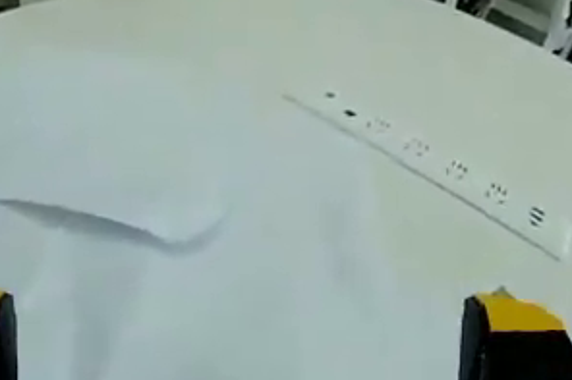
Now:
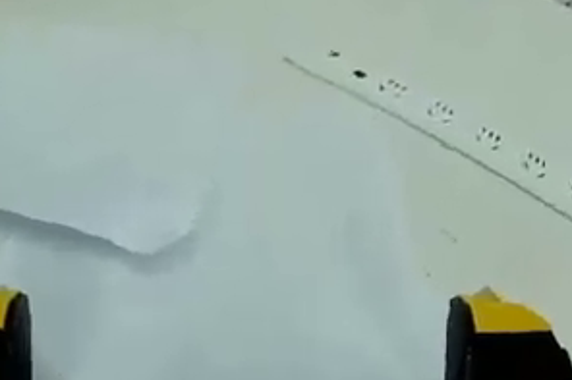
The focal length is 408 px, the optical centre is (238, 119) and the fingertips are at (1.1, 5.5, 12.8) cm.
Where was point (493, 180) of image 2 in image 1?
[458, 205]
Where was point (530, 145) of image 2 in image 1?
[494, 177]
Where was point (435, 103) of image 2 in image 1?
[413, 138]
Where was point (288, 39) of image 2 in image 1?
[288, 76]
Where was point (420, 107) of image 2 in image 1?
[399, 141]
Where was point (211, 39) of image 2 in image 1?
[225, 76]
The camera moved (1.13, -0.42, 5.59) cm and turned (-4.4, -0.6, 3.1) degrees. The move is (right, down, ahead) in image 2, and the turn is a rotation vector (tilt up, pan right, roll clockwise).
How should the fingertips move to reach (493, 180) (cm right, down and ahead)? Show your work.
Same point in image 1: (458, 205)
Lens distortion: too large to triangulate
Depth by eye ≈ 22.2 cm
Right of the camera ≈ 16.3 cm
Down from the camera ≈ 3.9 cm
From the fingertips = (right, down, depth) - fingertips = (16.3, 3.9, 22.2) - (1.1, 5.5, 12.8) = (15.2, -1.6, 9.4) cm
Would closing now pinch that exact spot? no
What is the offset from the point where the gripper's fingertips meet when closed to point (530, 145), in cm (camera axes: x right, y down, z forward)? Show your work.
Same point in image 1: (494, 177)
Lens distortion: too large to triangulate
Depth by eye ≈ 25.0 cm
Right of the camera ≈ 22.1 cm
Down from the camera ≈ 2.0 cm
From the fingertips = (right, down, depth) - fingertips = (22.1, 2.0, 25.0) - (1.1, 5.5, 12.8) = (21.0, -3.5, 12.2) cm
Would closing now pinch that exact spot? no
